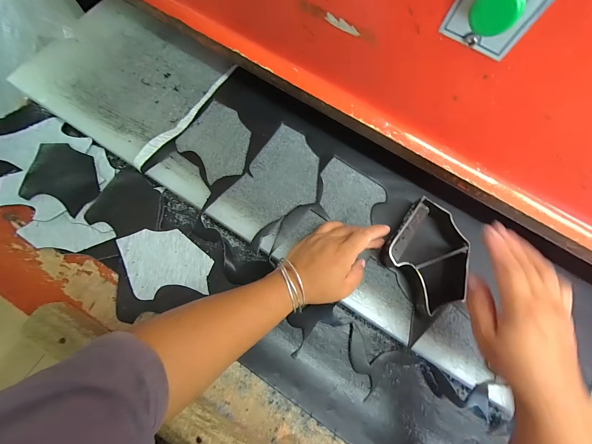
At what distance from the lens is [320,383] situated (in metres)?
0.35

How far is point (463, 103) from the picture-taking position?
0.29 metres

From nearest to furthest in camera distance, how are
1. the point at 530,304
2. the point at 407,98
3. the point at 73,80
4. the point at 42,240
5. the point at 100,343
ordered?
the point at 100,343, the point at 530,304, the point at 407,98, the point at 42,240, the point at 73,80

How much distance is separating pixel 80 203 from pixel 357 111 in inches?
16.46

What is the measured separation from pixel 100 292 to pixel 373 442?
404 millimetres

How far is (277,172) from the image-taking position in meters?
0.41

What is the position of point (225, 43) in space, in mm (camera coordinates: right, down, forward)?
(-101, -256, 383)

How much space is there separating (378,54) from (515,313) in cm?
29.1

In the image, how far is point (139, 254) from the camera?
1.262 feet

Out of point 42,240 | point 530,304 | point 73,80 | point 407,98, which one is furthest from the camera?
point 73,80

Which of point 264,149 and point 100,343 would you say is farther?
point 264,149

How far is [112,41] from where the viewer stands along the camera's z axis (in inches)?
17.92

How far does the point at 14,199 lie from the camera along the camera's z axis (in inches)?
15.47

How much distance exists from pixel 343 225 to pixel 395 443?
0.28 m

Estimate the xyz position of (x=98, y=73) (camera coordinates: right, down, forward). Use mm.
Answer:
(-319, -239, 432)

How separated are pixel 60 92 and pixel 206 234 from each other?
32.3cm

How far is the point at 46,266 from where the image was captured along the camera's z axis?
0.36 meters

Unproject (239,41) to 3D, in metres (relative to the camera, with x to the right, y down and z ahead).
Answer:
(-0.079, -0.253, 0.376)

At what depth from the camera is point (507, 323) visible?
243mm

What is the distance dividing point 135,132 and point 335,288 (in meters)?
0.38

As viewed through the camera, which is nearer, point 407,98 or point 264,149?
point 407,98

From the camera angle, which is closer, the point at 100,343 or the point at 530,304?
the point at 100,343

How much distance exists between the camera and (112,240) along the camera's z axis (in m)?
0.38
